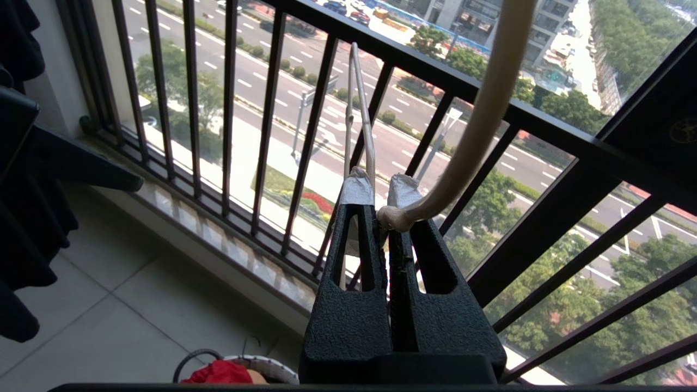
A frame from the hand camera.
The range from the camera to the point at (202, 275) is 140.8 cm.
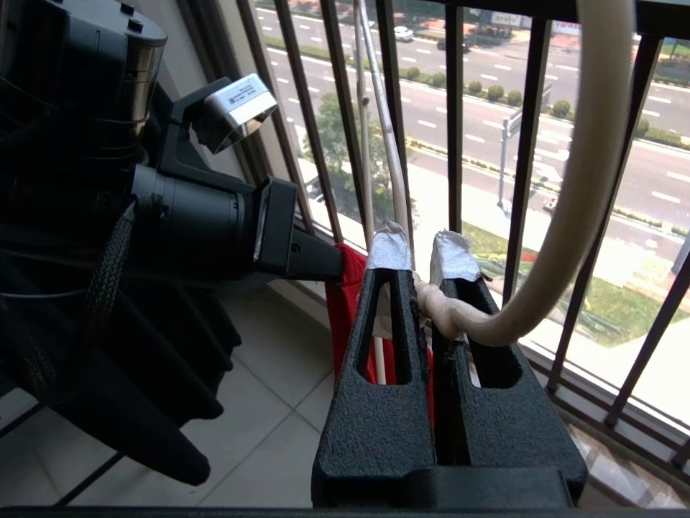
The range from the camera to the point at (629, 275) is 71.7 cm.
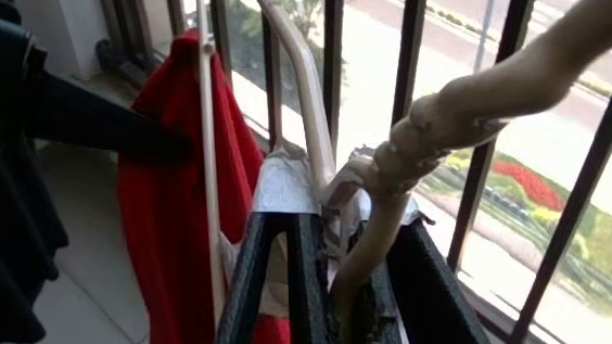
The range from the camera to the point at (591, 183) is 81.4 cm.
